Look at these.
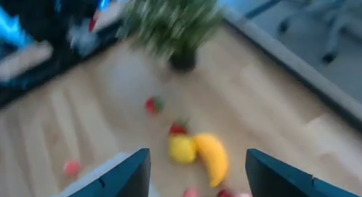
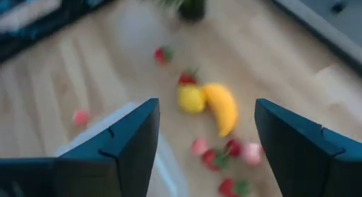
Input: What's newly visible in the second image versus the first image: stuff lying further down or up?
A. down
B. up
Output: A. down
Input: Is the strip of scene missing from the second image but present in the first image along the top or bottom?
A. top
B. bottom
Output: A. top
